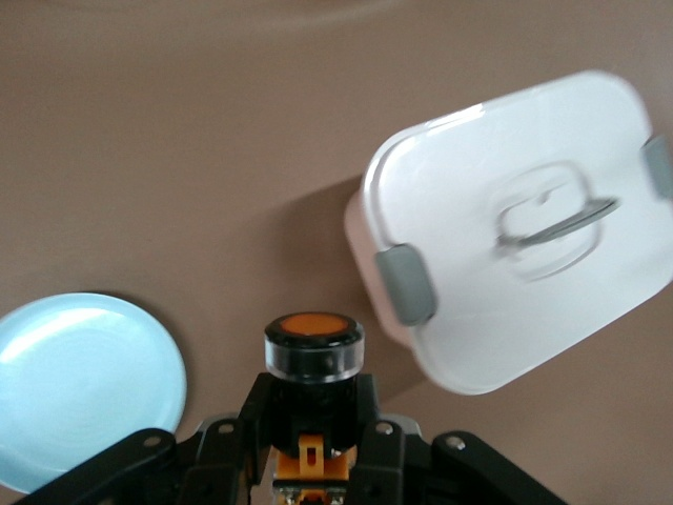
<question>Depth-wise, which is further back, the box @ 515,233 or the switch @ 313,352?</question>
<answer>the box</answer>
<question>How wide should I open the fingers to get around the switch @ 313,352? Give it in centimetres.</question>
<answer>3.4 centimetres</answer>
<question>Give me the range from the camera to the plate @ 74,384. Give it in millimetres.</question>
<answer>382 millimetres</answer>
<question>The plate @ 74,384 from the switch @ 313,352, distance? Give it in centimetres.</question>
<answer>36.3 centimetres</answer>
